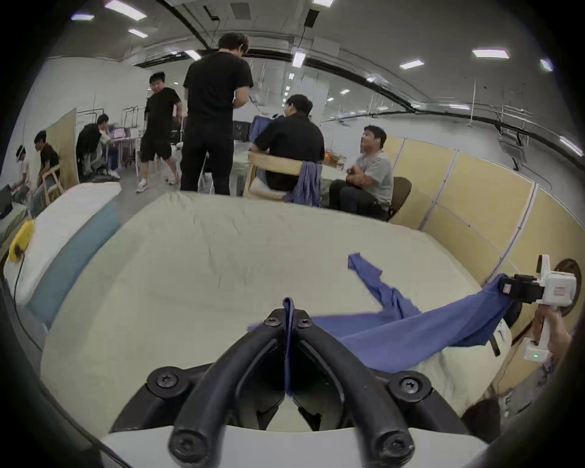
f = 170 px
[request] What distance is the surface at (213, 283) from the camera at?
[reply] approximately 42.2 cm
[request] What's the camera's distance to the surface at (310, 91)?
[reply] approximately 470.8 cm
[request] Verify: the surface at (242, 173) has smaller depth from the camera than the surface at (269, 99). Write 1 for yes and 0 for no.
[reply] 1
[request] How far back from the lens is the surface at (245, 248)?
[reply] approximately 57.0 cm
[request] Quick one: depth of the surface at (178, 301)?
[reply] approximately 34.3 cm
[request] From where this photo was taken, how far away is the surface at (201, 262)?
[reply] approximately 46.9 cm
